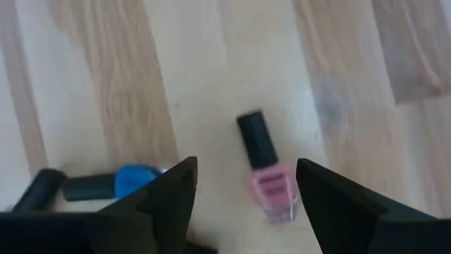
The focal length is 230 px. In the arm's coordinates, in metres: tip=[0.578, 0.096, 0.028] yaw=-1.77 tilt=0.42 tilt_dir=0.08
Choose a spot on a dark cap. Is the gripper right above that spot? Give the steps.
Dark cap: at (262, 155)
Going straight down, the gripper lands at: (249, 160)
Gap right in the picture ≈ 0.007 m
Gap up in the picture ≈ 0.004 m
Picture right, in the arm's axes = (cos(yaw), sin(yaw)) = (cos(-1.77), sin(-1.77)) = (-0.198, -0.980)
Picture up, in the arm's axes = (-sin(yaw), cos(yaw)) = (0.980, -0.198)
Move = gap right × picture right + gap up × picture up = 0.007 × (-0.198, -0.980) + 0.004 × (0.980, -0.198) = (0.003, -0.008) m
Target = tip + move = (0.578, 0.096) + (0.003, -0.008) = (0.581, 0.088) m
Length of the move = √(0.003² + (-0.008)²) = 0.009 m
Lined up (within 0.02 m)? 0.009 < 0.02, so yes
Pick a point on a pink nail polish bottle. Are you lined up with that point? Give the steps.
Pink nail polish bottle: at (273, 185)
Going straight down, the gripper lands at: (249, 160)
Gap right in the picture ≈ 0.014 m
Gap up in the picture ≈ -0.014 m
Picture right, in the arm's axes = (cos(yaw), sin(yaw)) = (cos(-1.77), sin(-1.77)) = (-0.198, -0.980)
Picture up, in the arm's axes = (-sin(yaw), cos(yaw)) = (0.980, -0.198)
Move = gap right × picture right + gap up × picture up = 0.014 × (-0.198, -0.980) + (-0.014) × (0.980, -0.198) = (-0.016, -0.011) m
Target = tip + move = (0.578, 0.096) + (-0.016, -0.011) = (0.562, 0.085) m
Length of the move = √((-0.016)² + (-0.011)²) = 0.019 m
Lined up (within 0.02 m)? 0.019 < 0.02, so yes
